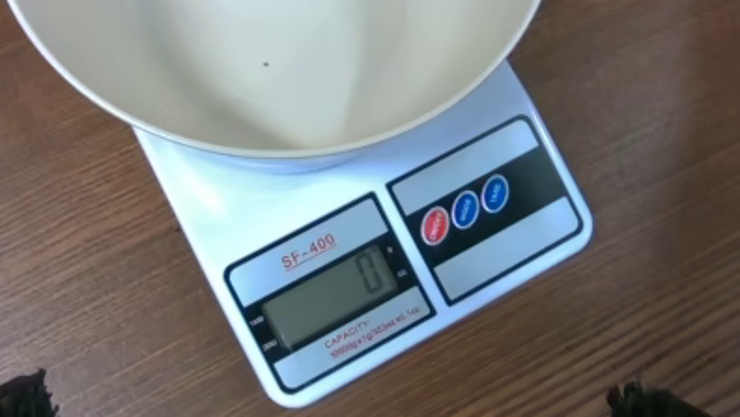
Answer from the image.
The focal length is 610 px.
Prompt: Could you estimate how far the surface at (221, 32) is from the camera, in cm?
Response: 23.2

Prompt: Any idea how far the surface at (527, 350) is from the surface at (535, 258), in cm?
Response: 4.1

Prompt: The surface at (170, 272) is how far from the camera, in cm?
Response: 25.4

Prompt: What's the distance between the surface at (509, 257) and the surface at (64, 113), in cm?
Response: 20.1

